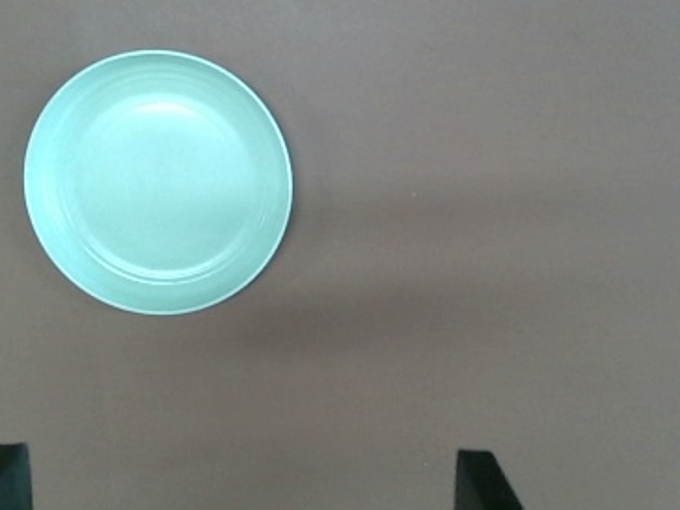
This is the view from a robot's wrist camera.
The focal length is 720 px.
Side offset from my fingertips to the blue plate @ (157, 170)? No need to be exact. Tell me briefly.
4 inches to the left, roughly.
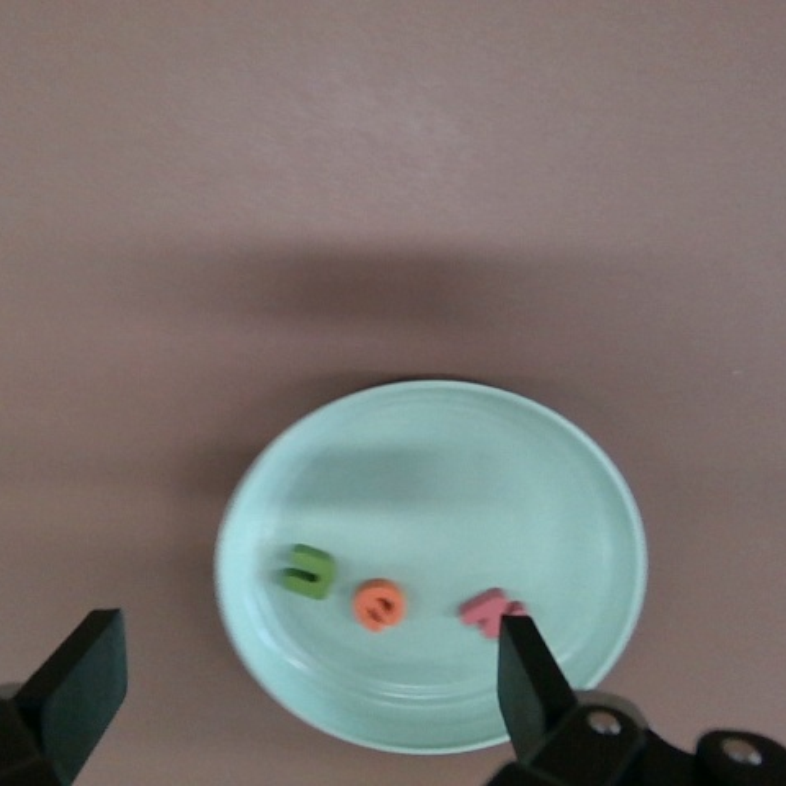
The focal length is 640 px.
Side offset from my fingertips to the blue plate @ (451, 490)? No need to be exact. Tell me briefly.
2 inches to the right, roughly.
